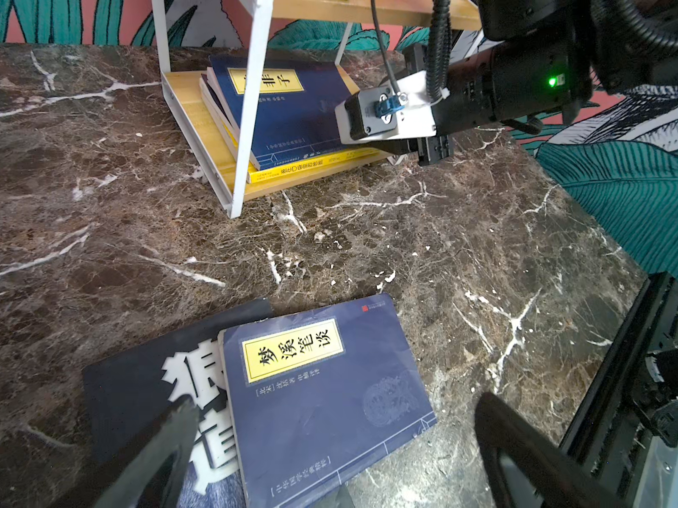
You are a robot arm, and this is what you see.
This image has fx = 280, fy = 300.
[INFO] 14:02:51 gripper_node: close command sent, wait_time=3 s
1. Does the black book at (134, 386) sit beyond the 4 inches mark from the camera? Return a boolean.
true
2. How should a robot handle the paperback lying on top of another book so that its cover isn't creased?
Grip its edge gently, without bending it.
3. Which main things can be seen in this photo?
Several books, a rack with white metal supports, a robot arm and a marbled surface are in view.
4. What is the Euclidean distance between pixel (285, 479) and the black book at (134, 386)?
~5.1 inches
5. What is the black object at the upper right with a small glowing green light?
It is part of a robot arm.
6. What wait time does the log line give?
3 s
